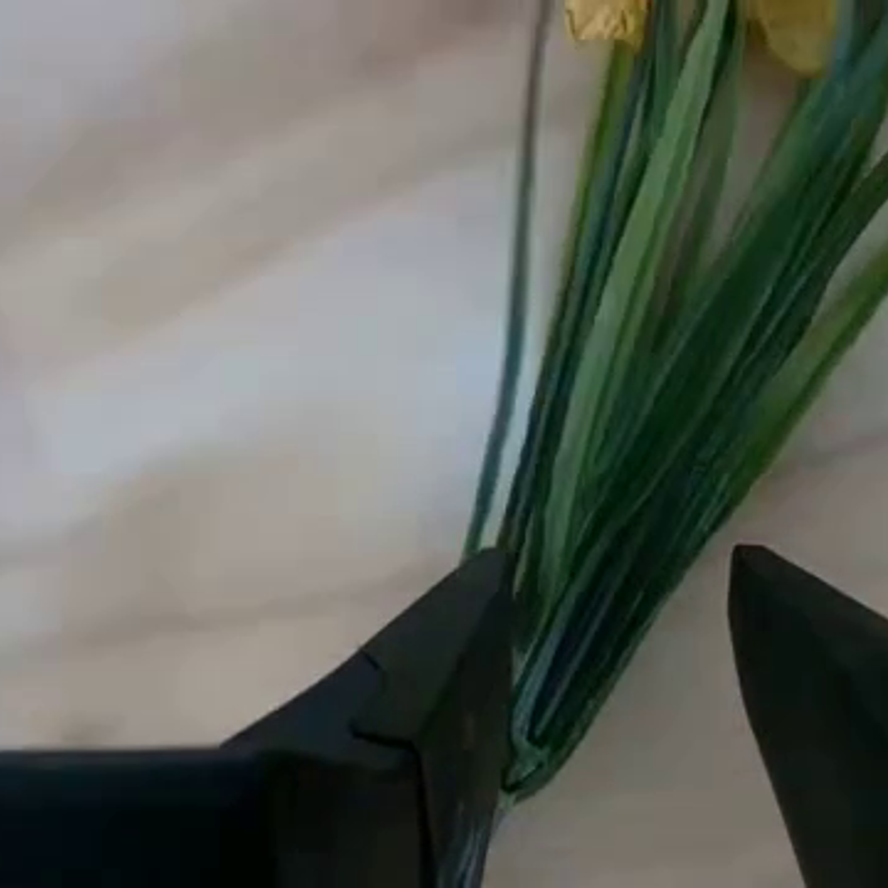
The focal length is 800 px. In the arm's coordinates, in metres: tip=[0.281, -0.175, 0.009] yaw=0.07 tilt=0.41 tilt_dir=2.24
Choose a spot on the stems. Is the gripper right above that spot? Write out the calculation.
Stems: at (610, 617)
Where the gripper would land: (631, 573)
Gap right in the picture ≈ -0.003 m
Gap up in the picture ≈ -0.007 m
Picture right, in the arm's axes = (cos(yaw), sin(yaw)) = (cos(0.07), sin(0.07)) = (0.998, 0.070)
Picture up, in the arm's axes = (-sin(yaw), cos(yaw)) = (-0.070, 0.998)
Move = gap right × picture right + gap up × picture up = -0.003 × (0.998, 0.070) + (-0.007) × (-0.070, 0.998) = (-0.003, -0.007) m
Target = tip + move = (0.281, -0.175) + (-0.003, -0.007) = (0.278, -0.182) m
Distance to move = √((-0.003)² + (-0.007)²) = 0.008 m
Lined up (within 0.02 m)? 0.008 < 0.02, so yes
